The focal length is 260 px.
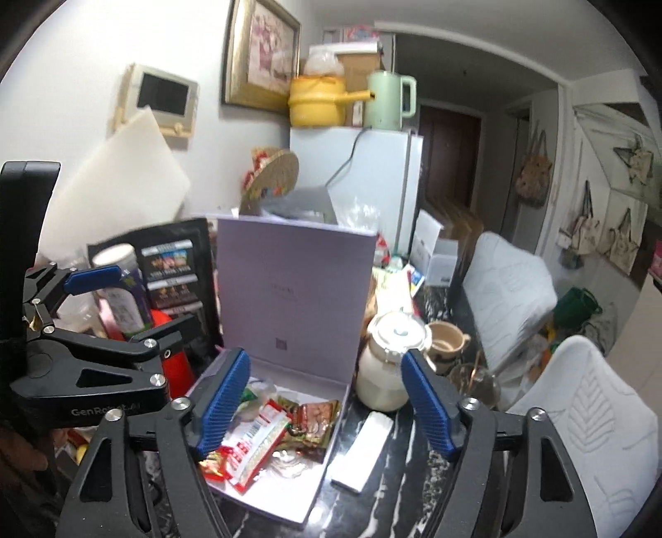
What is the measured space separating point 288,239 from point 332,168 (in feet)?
2.32

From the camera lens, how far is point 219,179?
0.68 m

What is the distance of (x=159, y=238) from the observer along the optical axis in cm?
33.0

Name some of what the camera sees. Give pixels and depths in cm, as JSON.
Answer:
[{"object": "white flat pack", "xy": [362, 451], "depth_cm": 29.5}, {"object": "cream lidded jar", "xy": [391, 364], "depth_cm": 32.0}, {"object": "brown nut packet", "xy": [317, 418], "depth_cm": 30.0}]

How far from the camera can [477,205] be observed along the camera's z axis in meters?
3.06

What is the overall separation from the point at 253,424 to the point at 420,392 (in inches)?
11.60

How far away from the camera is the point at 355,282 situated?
1.001 ft

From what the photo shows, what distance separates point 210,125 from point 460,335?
808 mm

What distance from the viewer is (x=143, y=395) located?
7.5 centimetres

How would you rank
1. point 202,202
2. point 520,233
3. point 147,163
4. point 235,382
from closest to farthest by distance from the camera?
point 235,382, point 147,163, point 202,202, point 520,233

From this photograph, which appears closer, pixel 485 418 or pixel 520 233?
pixel 485 418

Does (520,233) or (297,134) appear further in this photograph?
(520,233)

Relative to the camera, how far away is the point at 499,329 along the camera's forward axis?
1.642 feet

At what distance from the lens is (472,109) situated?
98.54 inches

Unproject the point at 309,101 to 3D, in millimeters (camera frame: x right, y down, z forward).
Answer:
(-60, -653, 751)

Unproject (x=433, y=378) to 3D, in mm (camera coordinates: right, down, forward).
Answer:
(45, 40, 95)

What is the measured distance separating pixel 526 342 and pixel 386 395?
337 millimetres

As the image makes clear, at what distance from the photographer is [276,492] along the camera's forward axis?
247 mm
